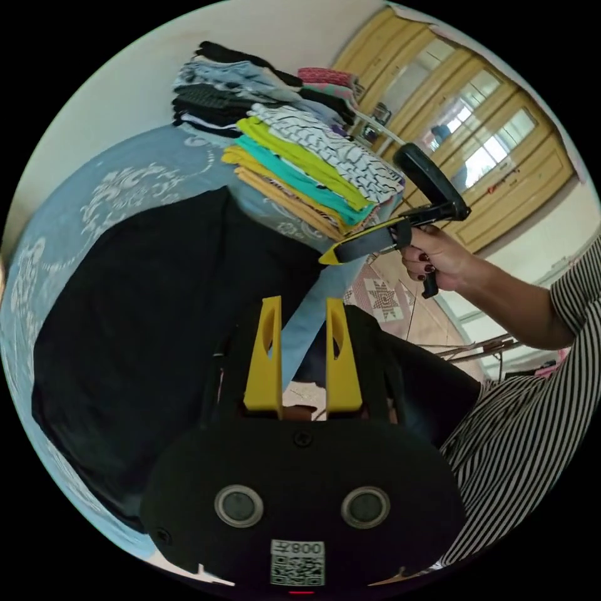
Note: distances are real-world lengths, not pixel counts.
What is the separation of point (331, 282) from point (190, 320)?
0.316 metres

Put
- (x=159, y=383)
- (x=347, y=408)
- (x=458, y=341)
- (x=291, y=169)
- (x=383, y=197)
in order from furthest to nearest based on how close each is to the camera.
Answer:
(x=458, y=341) > (x=291, y=169) > (x=383, y=197) > (x=159, y=383) > (x=347, y=408)

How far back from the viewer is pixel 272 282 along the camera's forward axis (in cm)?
35.9

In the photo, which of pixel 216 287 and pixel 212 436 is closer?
pixel 212 436

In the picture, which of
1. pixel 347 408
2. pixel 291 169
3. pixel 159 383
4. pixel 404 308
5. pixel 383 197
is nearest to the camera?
pixel 347 408

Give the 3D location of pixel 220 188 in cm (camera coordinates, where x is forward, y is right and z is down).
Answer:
(39.3, -22.8, -32.6)

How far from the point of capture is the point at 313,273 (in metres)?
0.397

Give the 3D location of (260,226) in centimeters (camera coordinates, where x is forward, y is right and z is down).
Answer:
(38.9, -10.0, -18.9)

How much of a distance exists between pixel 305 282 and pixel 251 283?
4.57 inches

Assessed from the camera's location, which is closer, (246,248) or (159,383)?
(159,383)

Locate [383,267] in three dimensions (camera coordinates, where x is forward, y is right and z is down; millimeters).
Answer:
(1666, 829, -393)

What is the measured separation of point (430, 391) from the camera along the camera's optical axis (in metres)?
0.260

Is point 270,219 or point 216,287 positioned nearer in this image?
point 216,287

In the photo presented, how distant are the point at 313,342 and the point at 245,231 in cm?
29.8

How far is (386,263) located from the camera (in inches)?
67.76

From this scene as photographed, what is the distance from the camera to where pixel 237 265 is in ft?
1.141

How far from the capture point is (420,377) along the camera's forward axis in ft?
0.926

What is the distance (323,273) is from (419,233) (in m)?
0.262

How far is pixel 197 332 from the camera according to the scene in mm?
276

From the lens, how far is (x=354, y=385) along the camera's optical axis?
0.226 ft

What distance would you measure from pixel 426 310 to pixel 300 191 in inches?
79.30

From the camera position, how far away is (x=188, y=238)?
0.327 m

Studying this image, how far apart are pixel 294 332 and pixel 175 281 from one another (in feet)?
0.849
